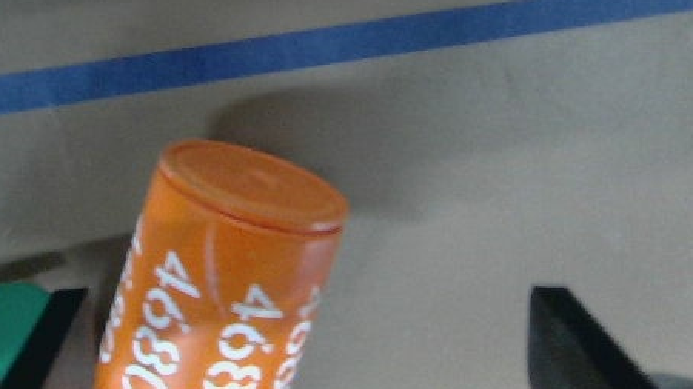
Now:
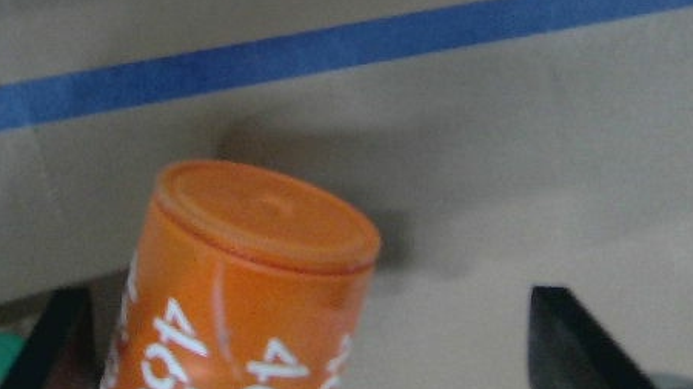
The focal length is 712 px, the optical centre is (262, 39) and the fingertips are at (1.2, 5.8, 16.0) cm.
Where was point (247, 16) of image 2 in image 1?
[243, 17]
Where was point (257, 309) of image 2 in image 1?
[243, 260]
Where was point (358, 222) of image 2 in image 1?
[329, 193]
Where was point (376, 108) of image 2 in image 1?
[353, 98]
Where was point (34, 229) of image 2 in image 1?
[52, 196]
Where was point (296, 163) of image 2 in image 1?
[282, 143]
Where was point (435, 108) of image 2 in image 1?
[404, 99]
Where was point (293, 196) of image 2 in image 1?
[275, 171]
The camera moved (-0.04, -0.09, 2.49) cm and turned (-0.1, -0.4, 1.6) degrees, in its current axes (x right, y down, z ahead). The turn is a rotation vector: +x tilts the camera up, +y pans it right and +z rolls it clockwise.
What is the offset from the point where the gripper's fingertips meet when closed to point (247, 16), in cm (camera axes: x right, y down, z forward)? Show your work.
Same point in image 1: (243, 17)
Lens distortion: small
Corrected for the turn = (243, 17) rotated by (0.1, 0.4, -1.6) degrees = (247, 16)
Shift in x = 247 - 247 = 0 px, too small to triangulate
Depth ≈ 15.8 cm
Right of the camera = (x - centre x) × depth / focal length = (247 - 262) × 15.8 / 712 = -0.3 cm
Down from the camera = (y - centre y) × depth / focal length = (16 - 39) × 15.8 / 712 = -0.5 cm
Offset = (right, down, depth) - fingertips = (-0.3, -0.5, 15.8) - (1.2, 5.8, 16.0) = (-1.5, -6.3, -0.2) cm
If I closed now, would that point be between the fingertips? no
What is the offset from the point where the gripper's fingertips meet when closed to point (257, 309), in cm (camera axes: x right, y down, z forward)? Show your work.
Same point in image 1: (243, 260)
Lens distortion: small
Corrected for the turn = (243, 260) rotated by (0.1, 0.4, -1.6) degrees = (254, 259)
Shift in y = 259 - 309 = -50 px
Pixels from centre = 259 - 39 = 220 px
Depth = (focal length × move down - pixels from centre × move ahead) / shift = (712 × (-0.09) - 220 × 2.49) / (-50) = (-64.08 - 547.8) / (-50) = -611.88 / (-50) = 12.2 cm
Right of the camera = (x - centre x) × depth / focal length = (257 - 262) × 12.2 / 712 = -0.1 cm
Down from the camera = (y - centre y) × depth / focal length = (309 - 39) × 12.2 / 712 = 4.6 cm
Offset = (right, down, depth) - fingertips = (-0.1, 4.6, 12.2) - (1.2, 5.8, 16.0) = (-1.3, -1.2, -3.8) cm
If I closed now, would that point be between the fingertips? maybe
